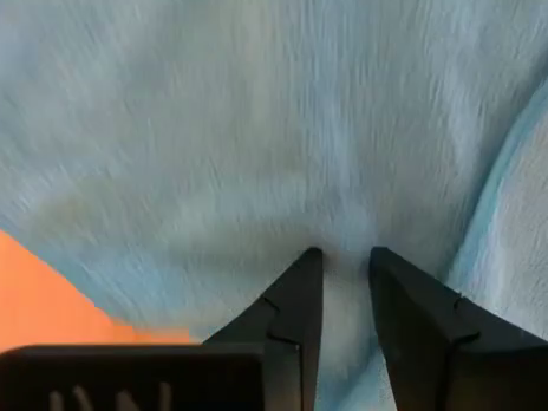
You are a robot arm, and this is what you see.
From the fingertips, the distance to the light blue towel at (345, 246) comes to 0.006 meters.
